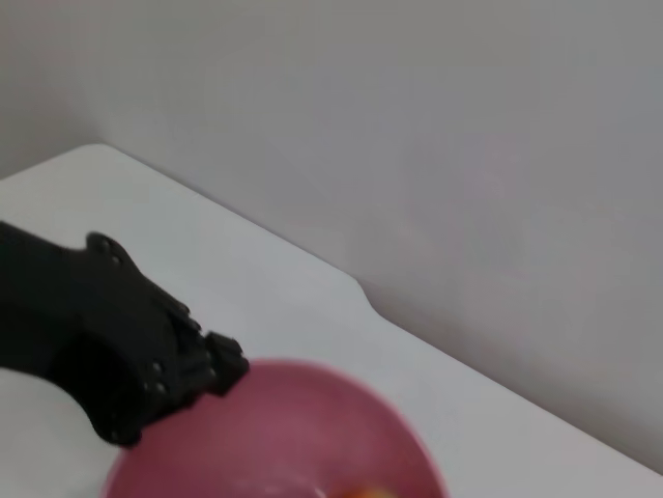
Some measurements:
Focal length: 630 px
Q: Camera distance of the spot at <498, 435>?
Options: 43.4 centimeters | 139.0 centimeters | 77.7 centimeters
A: 43.4 centimeters
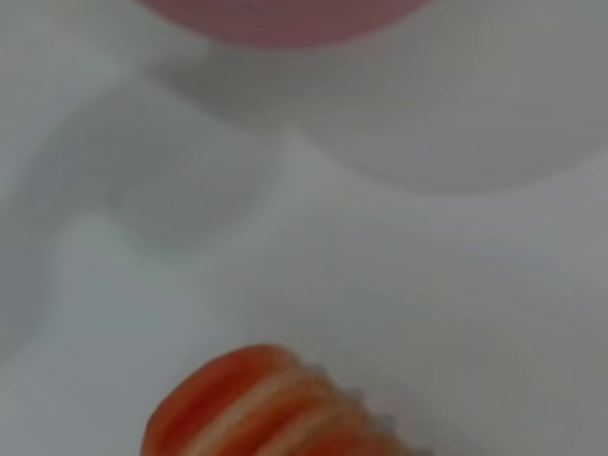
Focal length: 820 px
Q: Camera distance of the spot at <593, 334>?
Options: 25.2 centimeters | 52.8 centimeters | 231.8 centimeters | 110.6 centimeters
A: 25.2 centimeters
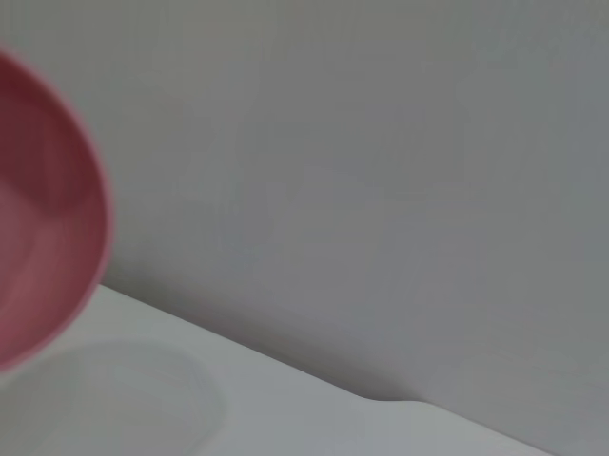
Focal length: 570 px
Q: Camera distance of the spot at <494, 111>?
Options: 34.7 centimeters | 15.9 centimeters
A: 34.7 centimeters
